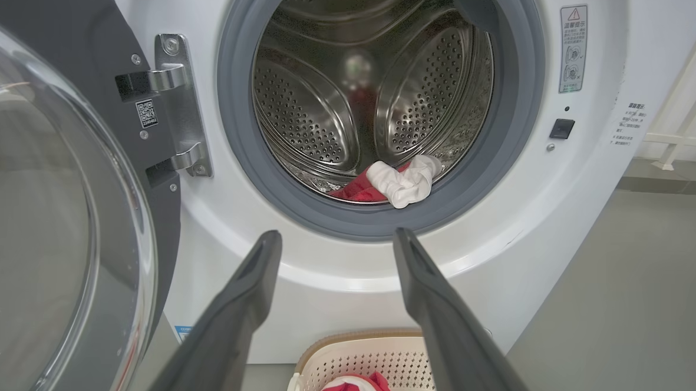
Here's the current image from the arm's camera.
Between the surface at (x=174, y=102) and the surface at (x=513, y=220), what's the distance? The distance is about 42.0 cm.
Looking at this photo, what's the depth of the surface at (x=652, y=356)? 58.8 cm or so.
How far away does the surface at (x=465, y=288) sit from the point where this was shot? Close to 42.8 cm.
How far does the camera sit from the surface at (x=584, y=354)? Its depth is about 59.1 cm.
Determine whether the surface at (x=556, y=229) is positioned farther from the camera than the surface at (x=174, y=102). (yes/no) yes
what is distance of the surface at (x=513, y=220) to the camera Somewhere near 38.3 cm.
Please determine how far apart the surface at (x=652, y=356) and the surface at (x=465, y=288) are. Roughly 56.6 cm in a straight line.
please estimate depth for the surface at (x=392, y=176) 43.6 cm.
